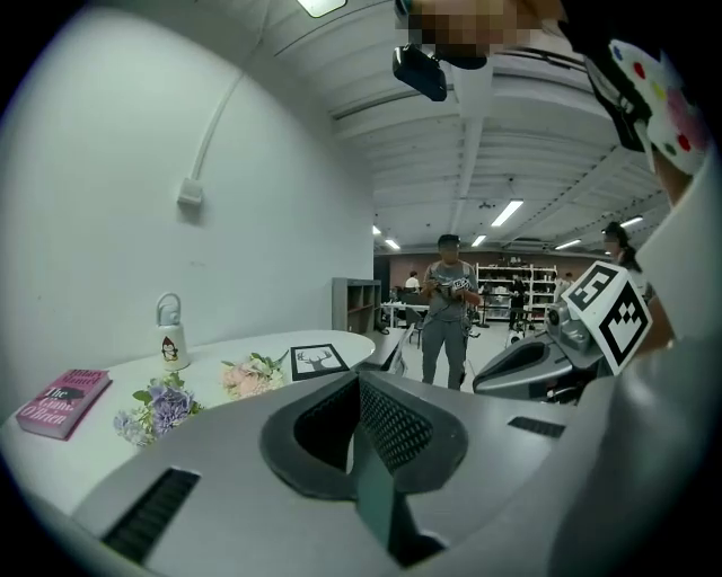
How big is the depth gap between the spot at [434, 187] and the spot at [359, 205]? I need it in metres. 0.68 metres.
How big is the depth gap between the spot at [405, 202] and the spot at [223, 188]? I need it in metres. 2.51 metres.
How big is the depth gap between the spot at [433, 257] and the spot at [220, 238]? I need it in metres. 3.78 metres.
How far into the scene is the spot at [318, 335], counting from the camera? I need it in metres. 0.75 metres.
